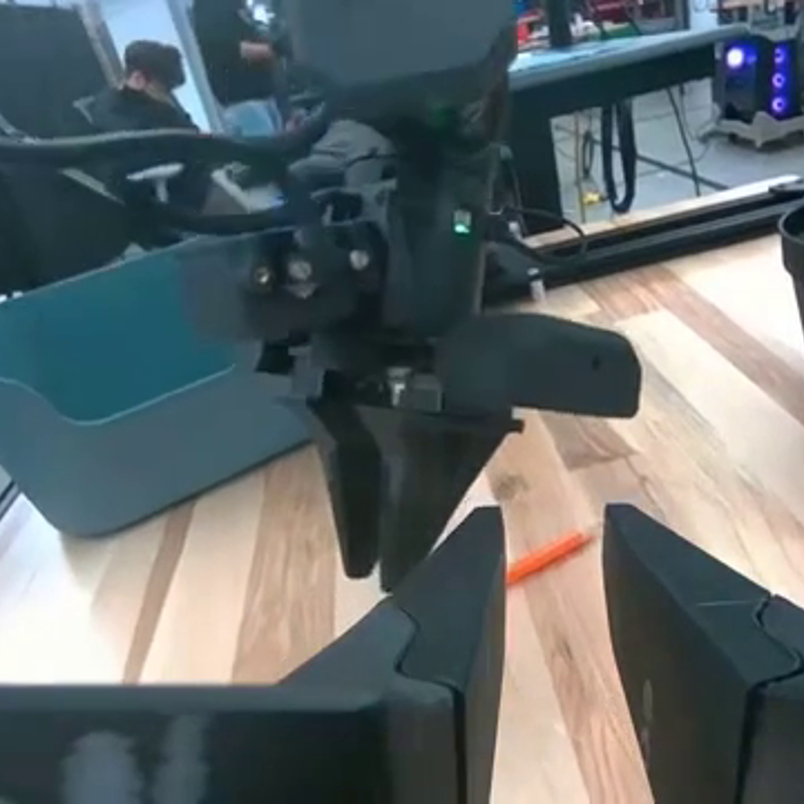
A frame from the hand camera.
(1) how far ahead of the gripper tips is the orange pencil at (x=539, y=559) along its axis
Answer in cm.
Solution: 20
